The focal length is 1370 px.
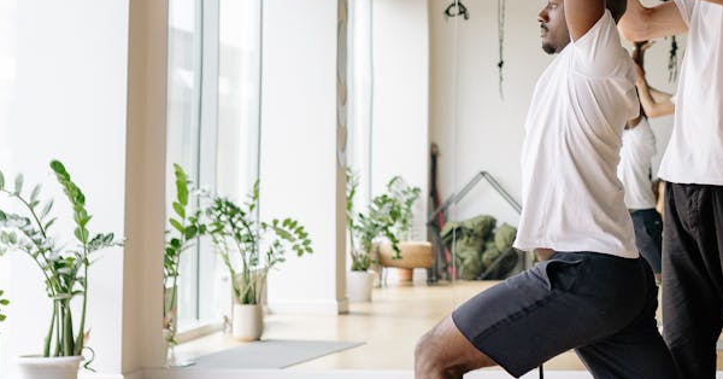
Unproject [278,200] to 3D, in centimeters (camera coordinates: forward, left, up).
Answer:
(1007, 60, -8)

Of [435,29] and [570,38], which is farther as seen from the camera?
[435,29]

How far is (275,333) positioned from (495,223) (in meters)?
3.81

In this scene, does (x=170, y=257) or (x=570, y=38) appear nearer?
(x=570, y=38)

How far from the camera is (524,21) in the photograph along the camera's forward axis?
12337mm

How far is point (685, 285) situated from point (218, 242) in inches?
211

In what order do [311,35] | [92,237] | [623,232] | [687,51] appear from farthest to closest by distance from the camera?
[311,35] → [92,237] → [687,51] → [623,232]

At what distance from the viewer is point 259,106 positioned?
10.0 meters

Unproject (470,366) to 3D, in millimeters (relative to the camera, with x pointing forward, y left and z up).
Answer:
(2791, -222, -358)

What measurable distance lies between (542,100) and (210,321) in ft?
20.7

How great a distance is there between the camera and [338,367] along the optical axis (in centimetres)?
673

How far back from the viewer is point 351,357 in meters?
7.17

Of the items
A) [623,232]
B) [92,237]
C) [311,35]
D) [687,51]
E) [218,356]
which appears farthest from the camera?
[311,35]

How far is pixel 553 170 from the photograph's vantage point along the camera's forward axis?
2.81 metres

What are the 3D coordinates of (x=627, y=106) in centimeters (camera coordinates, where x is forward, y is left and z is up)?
(286, -56, 17)

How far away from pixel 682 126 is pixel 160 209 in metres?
3.56

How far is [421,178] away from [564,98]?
933cm

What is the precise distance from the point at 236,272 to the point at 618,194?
6070mm

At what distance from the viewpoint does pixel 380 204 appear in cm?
1149

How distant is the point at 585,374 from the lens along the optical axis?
6283 millimetres

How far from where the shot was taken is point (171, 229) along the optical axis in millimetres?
8534

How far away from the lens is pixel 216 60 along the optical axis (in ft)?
29.9
